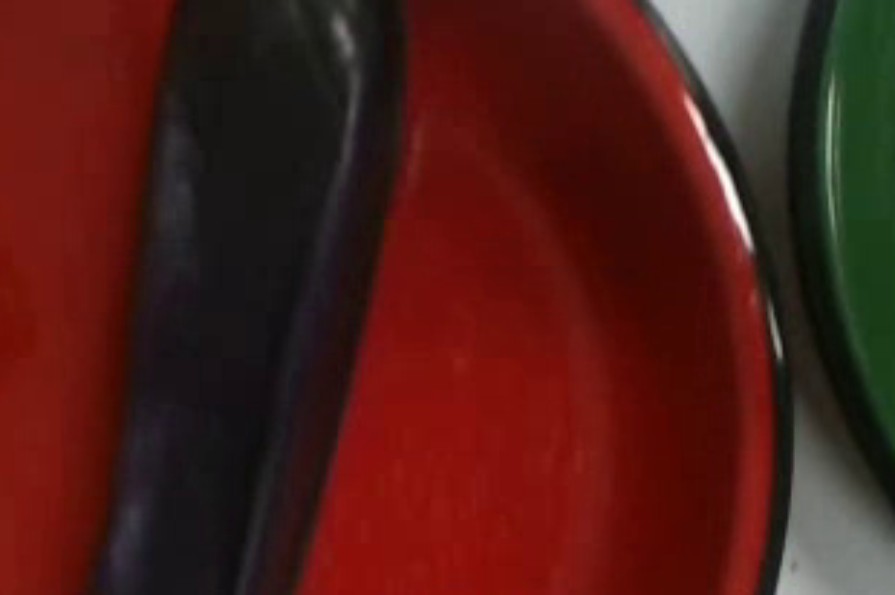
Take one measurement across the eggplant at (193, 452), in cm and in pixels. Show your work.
Physical size: about 3.3 cm
Edges: (121, 438), (322, 479)
Size in pixels = sqrt((322 - 121)^2 + (479 - 438)^2) = 205 px
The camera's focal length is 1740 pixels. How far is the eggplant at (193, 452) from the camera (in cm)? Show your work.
Distance = focal length * physical size / size in pixels = 1740 * 3.3 / 205 = 28.0 cm
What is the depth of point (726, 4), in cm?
32.5
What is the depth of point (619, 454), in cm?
31.4
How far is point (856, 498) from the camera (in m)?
0.315
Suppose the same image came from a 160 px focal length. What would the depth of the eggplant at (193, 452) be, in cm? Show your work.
Distance = focal length * physical size / size in pixels = 160 * 3.3 / 205 = 2.6 cm
